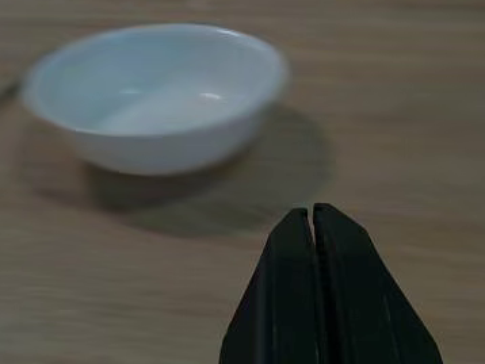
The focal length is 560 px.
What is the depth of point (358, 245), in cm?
8.8
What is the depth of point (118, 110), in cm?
37.4
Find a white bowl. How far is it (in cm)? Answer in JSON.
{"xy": [151, 98], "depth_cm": 38.9}
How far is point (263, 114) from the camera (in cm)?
30.7
